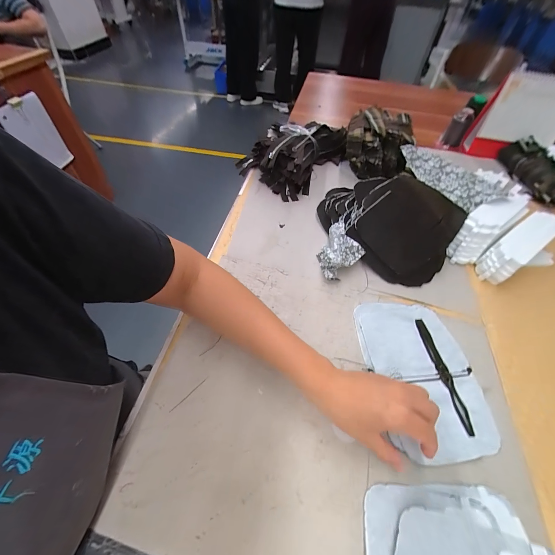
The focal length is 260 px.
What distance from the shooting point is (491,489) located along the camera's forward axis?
27.8 centimetres

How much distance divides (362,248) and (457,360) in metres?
0.218

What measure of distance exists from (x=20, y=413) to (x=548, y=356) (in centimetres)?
60.8

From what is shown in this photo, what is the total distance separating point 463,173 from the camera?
1.668ft

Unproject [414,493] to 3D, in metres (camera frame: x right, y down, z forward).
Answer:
(0.145, 0.228, 0.271)

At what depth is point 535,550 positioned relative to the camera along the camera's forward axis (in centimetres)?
18.5

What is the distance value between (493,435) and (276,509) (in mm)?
272

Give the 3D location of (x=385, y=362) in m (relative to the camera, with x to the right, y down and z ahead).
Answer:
(0.150, 0.119, 0.357)

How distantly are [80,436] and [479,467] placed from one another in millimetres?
401

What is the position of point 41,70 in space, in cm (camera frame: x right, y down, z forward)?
(-92.7, -81.1, 100.7)

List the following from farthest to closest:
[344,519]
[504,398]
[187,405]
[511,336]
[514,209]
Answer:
[514,209] > [511,336] > [504,398] > [187,405] > [344,519]

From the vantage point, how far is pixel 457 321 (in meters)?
0.405

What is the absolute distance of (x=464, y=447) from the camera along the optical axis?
0.302 m

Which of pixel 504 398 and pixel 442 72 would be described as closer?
pixel 504 398

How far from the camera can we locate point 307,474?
276 mm

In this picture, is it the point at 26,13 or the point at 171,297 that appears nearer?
the point at 171,297

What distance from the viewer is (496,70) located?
123.3 centimetres

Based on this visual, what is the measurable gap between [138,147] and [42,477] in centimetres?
256.9

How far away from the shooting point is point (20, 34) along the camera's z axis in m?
1.300

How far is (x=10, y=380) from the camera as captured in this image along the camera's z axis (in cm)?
14.9

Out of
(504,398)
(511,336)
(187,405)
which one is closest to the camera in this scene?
(187,405)

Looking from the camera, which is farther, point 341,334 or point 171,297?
point 341,334

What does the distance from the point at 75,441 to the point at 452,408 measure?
39.9cm
